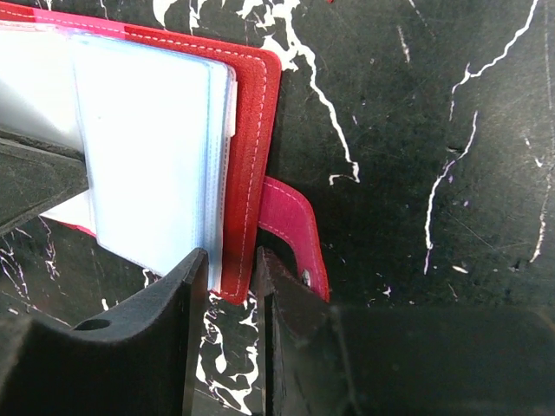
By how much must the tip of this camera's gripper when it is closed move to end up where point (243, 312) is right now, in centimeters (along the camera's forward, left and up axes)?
(2.5, -0.3, -2.9)

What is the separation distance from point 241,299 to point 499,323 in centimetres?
13.6

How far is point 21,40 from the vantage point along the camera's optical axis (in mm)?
138

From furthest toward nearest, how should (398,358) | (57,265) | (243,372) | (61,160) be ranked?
1. (57,265)
2. (243,372)
3. (61,160)
4. (398,358)

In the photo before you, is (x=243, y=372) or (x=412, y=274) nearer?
(x=412, y=274)

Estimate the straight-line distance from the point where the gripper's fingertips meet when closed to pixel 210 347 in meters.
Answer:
0.075

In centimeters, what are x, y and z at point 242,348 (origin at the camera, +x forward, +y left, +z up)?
(18.6, 1.8, -7.0)

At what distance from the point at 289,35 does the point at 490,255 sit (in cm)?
9.0

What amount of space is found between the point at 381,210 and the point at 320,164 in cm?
2.5

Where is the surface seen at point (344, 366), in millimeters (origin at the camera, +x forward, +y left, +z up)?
(36, -6, -15)

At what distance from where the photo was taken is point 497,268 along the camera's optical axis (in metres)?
0.119

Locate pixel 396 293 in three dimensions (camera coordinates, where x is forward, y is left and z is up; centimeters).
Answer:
(13.7, -4.2, -3.1)

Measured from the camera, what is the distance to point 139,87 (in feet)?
0.413

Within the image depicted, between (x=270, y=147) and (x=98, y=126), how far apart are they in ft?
0.224

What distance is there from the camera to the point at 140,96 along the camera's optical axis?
0.127 meters

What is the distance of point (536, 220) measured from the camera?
0.359ft

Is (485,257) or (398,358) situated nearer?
(398,358)

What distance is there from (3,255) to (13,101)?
0.468ft

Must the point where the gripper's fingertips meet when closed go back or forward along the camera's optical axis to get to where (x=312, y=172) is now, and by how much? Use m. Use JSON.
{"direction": "back", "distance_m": 0.019}

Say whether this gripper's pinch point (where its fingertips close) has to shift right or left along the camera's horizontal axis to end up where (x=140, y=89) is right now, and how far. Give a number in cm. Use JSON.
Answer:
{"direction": "left", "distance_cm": 2.8}

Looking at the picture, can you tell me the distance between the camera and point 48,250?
218 millimetres

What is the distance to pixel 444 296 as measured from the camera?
131mm

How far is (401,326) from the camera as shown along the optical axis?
0.034 meters

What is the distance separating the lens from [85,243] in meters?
0.199

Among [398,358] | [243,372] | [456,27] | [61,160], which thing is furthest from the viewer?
[243,372]
